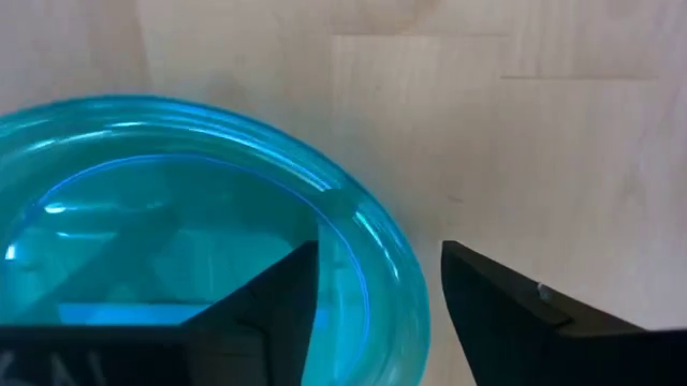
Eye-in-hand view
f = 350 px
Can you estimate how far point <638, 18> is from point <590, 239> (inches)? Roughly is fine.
Roughly 3 inches in a straight line.
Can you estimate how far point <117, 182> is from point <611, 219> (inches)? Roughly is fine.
Roughly 6 inches in a straight line.
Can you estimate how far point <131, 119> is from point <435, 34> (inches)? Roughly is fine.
Roughly 3 inches in a straight line.
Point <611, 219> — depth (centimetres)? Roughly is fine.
Maybe 12 centimetres.
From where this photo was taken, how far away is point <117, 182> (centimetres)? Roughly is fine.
Somewhere near 10 centimetres.
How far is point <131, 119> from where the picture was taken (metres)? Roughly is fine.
Estimated at 0.09 metres.
